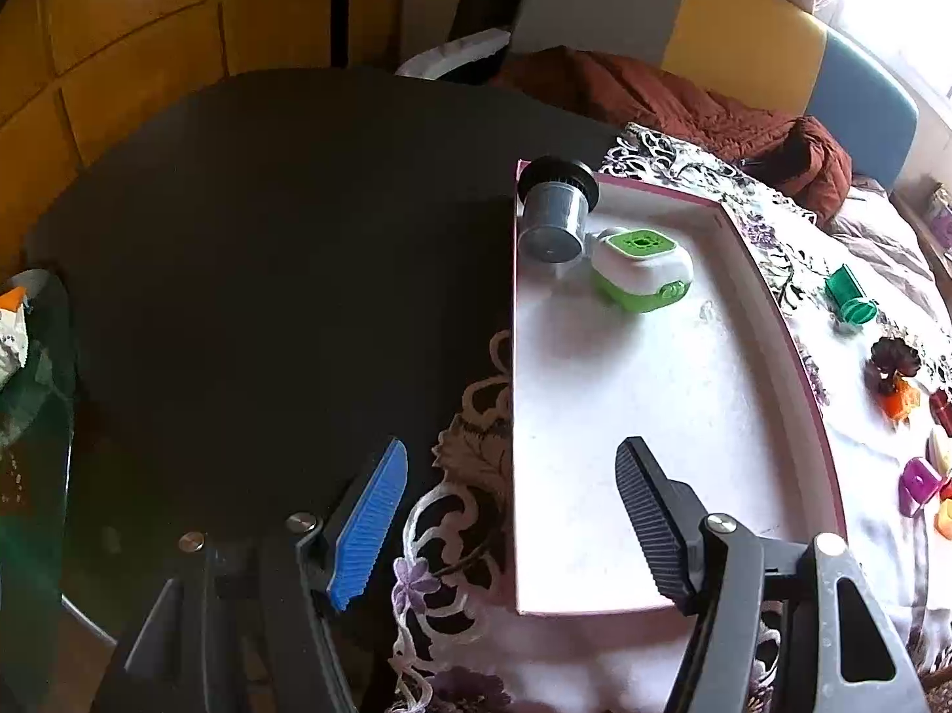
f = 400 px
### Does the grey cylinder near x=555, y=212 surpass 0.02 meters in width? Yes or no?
yes

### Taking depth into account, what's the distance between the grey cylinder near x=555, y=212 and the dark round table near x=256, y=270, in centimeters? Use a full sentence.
The actual distance between the grey cylinder near x=555, y=212 and the dark round table near x=256, y=270 is close to 19.7 centimeters.

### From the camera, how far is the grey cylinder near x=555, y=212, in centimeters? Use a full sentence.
The z-distance from the camera to the grey cylinder near x=555, y=212 is 23.3 centimeters.

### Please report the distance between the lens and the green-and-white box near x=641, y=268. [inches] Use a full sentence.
Seen from the camera, the green-and-white box near x=641, y=268 lies at a depth of 8.2 inches.

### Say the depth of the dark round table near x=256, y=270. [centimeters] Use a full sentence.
Looking through the camera, the dark round table near x=256, y=270 is about 22.6 centimeters away.

